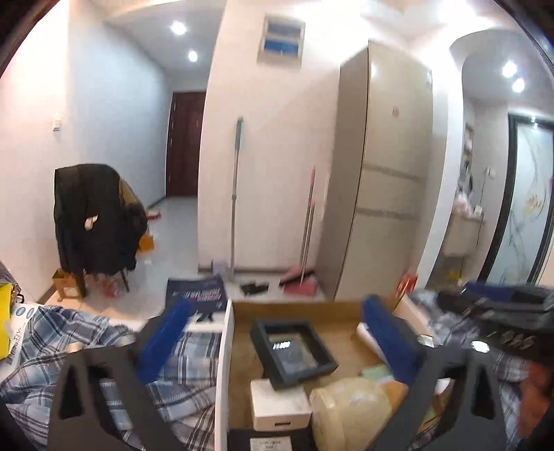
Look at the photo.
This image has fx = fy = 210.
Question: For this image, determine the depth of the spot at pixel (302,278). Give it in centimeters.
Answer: 149.2 centimeters or so.

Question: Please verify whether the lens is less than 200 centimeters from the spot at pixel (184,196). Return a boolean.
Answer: False

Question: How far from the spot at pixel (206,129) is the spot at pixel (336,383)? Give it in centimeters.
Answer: Close to 150.7 centimeters.

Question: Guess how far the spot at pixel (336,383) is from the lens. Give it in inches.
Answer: 4.8 inches.

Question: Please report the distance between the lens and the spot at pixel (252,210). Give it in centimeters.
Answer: It's about 151.4 centimeters away.

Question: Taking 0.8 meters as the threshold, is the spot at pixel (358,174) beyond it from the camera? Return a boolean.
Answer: True

